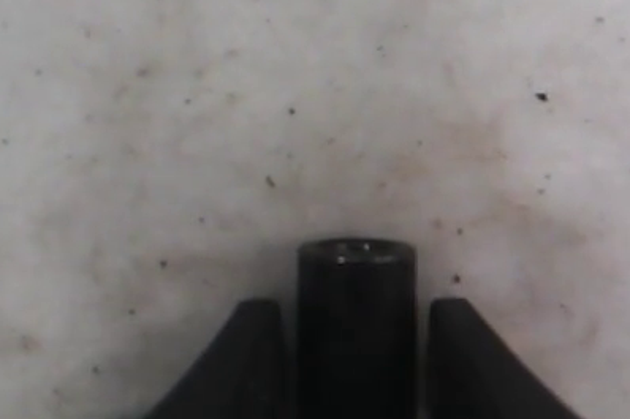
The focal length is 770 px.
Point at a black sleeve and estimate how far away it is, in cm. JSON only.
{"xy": [355, 361], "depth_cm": 10.3}
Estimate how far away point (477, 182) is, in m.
0.121
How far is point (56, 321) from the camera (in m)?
0.116
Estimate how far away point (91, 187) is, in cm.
11.6
